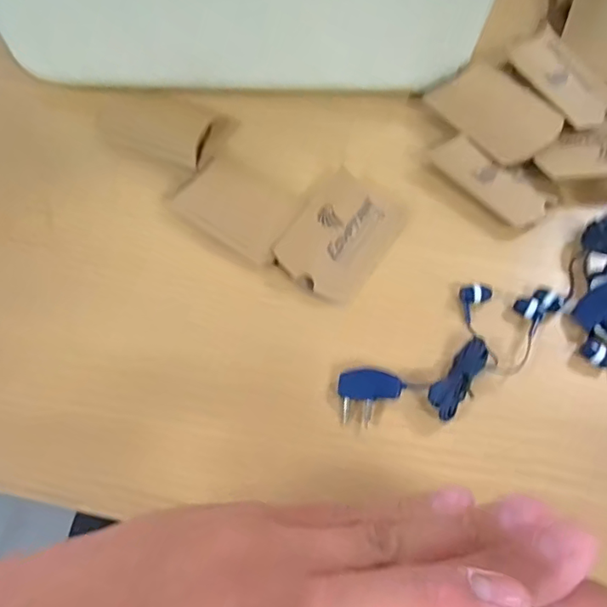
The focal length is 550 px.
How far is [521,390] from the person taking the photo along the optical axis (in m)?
0.321

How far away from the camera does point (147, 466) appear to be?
11.41 inches

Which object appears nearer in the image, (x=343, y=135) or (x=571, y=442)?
(x=571, y=442)

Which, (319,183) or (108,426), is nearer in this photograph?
(108,426)

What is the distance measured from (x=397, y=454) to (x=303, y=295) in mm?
109

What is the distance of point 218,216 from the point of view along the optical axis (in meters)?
0.358

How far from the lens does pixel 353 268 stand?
0.344 meters

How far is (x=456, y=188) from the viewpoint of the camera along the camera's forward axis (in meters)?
0.372

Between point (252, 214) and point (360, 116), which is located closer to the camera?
point (252, 214)

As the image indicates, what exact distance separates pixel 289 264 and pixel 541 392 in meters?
0.168

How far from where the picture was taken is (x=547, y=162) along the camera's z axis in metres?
0.372

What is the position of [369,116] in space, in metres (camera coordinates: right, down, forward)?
(0.048, -0.135, 0.394)

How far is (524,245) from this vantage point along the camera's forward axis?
0.360m

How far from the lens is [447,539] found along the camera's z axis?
0.166 metres

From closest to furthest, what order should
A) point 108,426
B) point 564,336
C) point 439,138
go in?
point 108,426, point 564,336, point 439,138

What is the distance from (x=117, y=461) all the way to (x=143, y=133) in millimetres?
249

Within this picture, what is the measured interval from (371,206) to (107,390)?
0.199 meters

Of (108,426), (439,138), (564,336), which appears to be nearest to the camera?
(108,426)

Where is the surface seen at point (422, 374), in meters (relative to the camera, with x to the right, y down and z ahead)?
(0.069, 0.041, 0.321)

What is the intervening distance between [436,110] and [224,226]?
17.8 centimetres

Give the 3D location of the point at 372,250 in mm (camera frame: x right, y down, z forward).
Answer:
(44, -34, 350)

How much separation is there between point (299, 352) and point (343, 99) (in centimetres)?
20.0

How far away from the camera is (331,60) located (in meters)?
0.402
